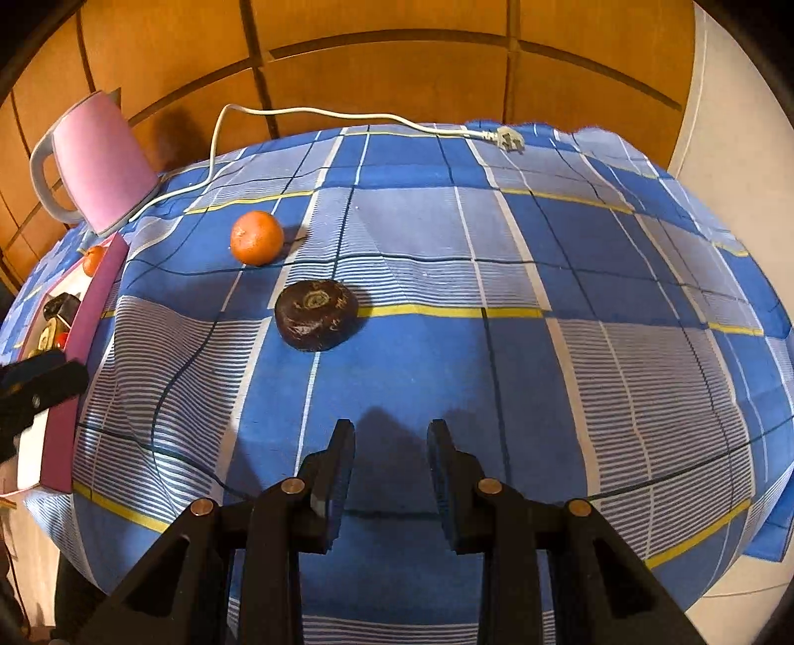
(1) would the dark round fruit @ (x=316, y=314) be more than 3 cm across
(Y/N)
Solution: Y
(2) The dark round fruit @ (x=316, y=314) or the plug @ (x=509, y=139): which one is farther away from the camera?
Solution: plug
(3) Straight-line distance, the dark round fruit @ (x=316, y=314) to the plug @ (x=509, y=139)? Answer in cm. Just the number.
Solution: 34.2
